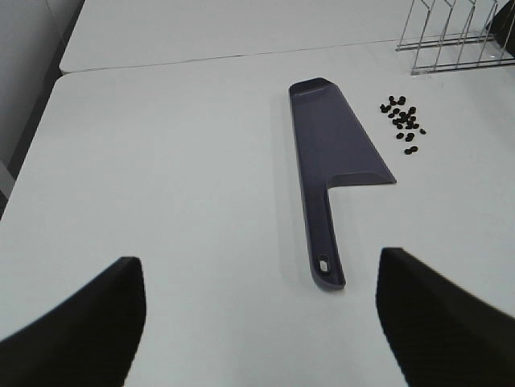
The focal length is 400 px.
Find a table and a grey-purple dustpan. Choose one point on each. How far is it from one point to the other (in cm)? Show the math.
Table: at (68, 145), depth ≈ 51.4 cm
Grey-purple dustpan: at (331, 162), depth ≈ 47.4 cm
Difference across the image ≈ 33.1 cm
Depth difference = 51.4 − 47.4 = 4.0 cm
Straight-line distance = √(difference across the image² + depth difference²) = √(33.1² + 4.0²) = 33.3 cm
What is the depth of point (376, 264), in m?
0.388
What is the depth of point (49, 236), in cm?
42.4
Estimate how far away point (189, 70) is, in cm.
61.2
